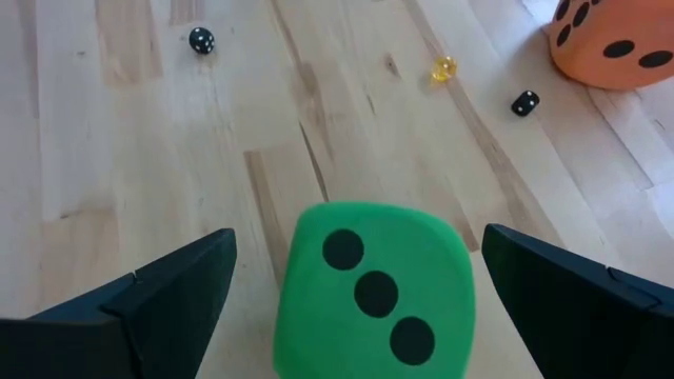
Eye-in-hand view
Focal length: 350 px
[INFO] the orange die at pixel column 612, row 35 vertical alignment error from the gripper axis, hand camera: up 7.1 cm
[INFO] the bright green die at pixel column 375, row 321 approach-axis distance ahead of gripper: 0.9 cm
[INFO] approach-axis distance from fingertips to the orange die at pixel column 612, row 35: 15.7 cm
[INFO] the bright green die at pixel column 375, row 321 vertical offset from gripper line, gripper frame: down 3.8 cm
[INFO] the bright green die at pixel column 375, row 321 side-to-side offset relative to the gripper: right 0.5 cm
[INFO] the orange die at pixel column 612, row 35 side-to-side offset relative to the gripper: right 17.8 cm
